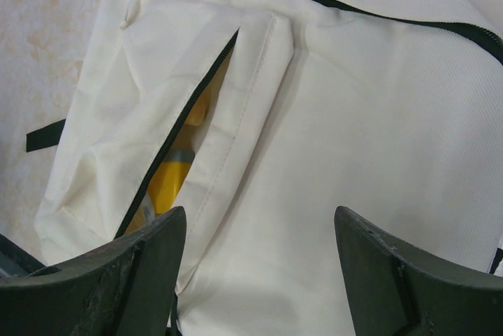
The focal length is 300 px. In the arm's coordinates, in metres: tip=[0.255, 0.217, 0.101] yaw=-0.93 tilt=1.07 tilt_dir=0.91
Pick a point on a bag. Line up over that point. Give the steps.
Bag: at (363, 119)
Spot straight below the gripper: (307, 211)
Offset right in the image ≈ 0.040 m
Offset up in the image ≈ 0.066 m
Image right, in the arm's axes = (cos(yaw), sin(yaw)) = (cos(-0.93), sin(-0.93)) = (0.598, -0.802)
Image up, in the arm's axes = (-sin(yaw), cos(yaw)) = (0.802, 0.598)
Move = offset right × image right + offset up × image up = 0.040 × (0.598, -0.802) + 0.066 × (0.802, 0.598) = (0.077, 0.007) m
Target = tip + move = (0.255, 0.217) + (0.077, 0.007) = (0.332, 0.224) m
Length of the move = √(0.077² + 0.007²) = 0.077 m
Lined up to begin with (within 0.02 m)? 0.077 ≥ 0.02, so no
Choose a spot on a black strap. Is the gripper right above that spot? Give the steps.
Black strap: at (42, 138)
Spot straight below the gripper: (307, 211)
Offset right in the image ≈ -0.352 m
Offset up in the image ≈ 0.092 m
Image right, in the arm's axes = (cos(yaw), sin(yaw)) = (cos(-0.93), sin(-0.93)) = (0.598, -0.802)
Image up, in the arm's axes = (-sin(yaw), cos(yaw)) = (0.802, 0.598)
Move = offset right × image right + offset up × image up = -0.352 × (0.598, -0.802) + 0.092 × (0.802, 0.598) = (-0.137, 0.337) m
Target = tip + move = (0.255, 0.217) + (-0.137, 0.337) = (0.118, 0.554) m
Length of the move = √((-0.137)² + 0.337²) = 0.364 m
Lined up (within 0.02 m)? 0.364 ≥ 0.02, so no
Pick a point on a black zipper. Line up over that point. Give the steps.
Black zipper: at (207, 78)
Spot straight below the gripper: (307, 211)
Offset right in the image ≈ -0.054 m
Offset up in the image ≈ 0.090 m
Image right, in the arm's axes = (cos(yaw), sin(yaw)) = (cos(-0.93), sin(-0.93)) = (0.598, -0.802)
Image up, in the arm's axes = (-sin(yaw), cos(yaw)) = (0.802, 0.598)
Move = offset right × image right + offset up × image up = -0.054 × (0.598, -0.802) + 0.090 × (0.802, 0.598) = (0.040, 0.097) m
Target = tip + move = (0.255, 0.217) + (0.040, 0.097) = (0.295, 0.314) m
Length of the move = √(0.040² + 0.097²) = 0.105 m
Lined up to begin with (within 0.02 m)? 0.105 ≥ 0.02, so no
